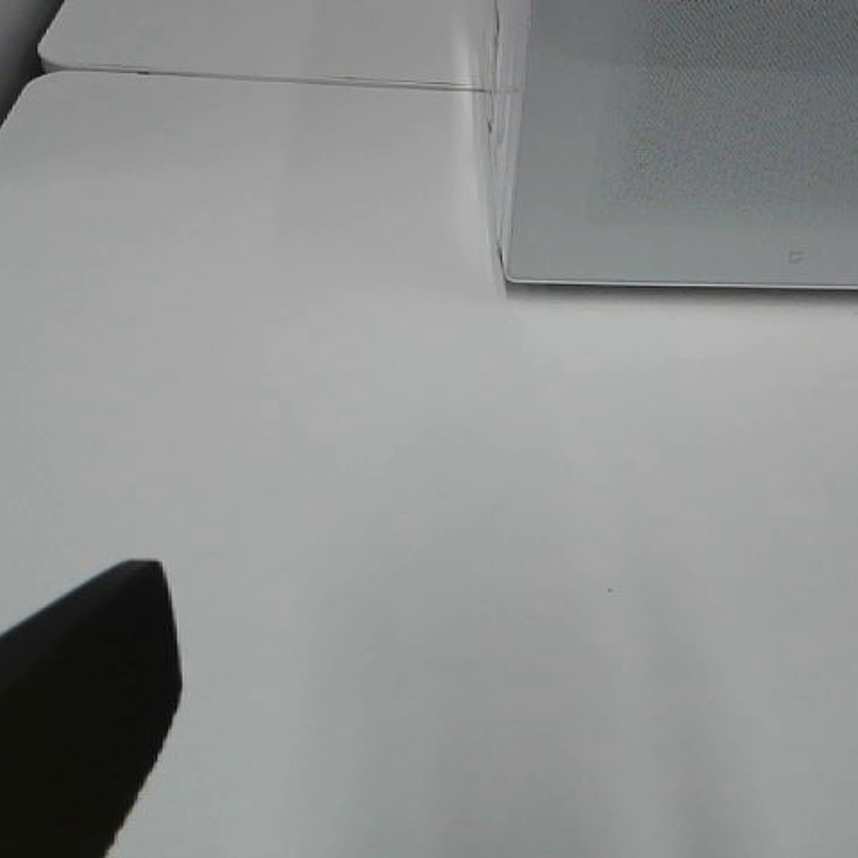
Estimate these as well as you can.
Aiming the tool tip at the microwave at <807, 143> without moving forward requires 15.1 cm to the right and 2.7 cm up.
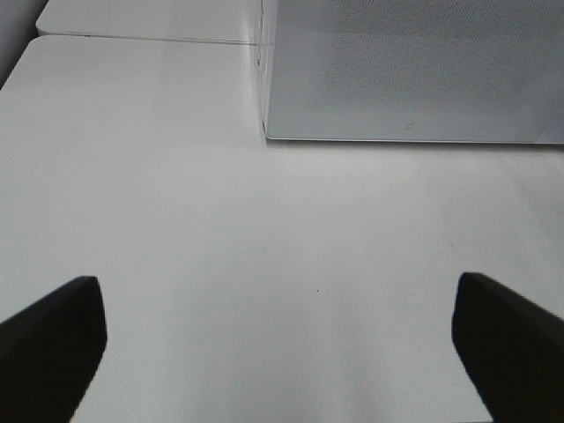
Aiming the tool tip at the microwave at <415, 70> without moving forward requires 15.1 cm to the right and 2.7 cm up.
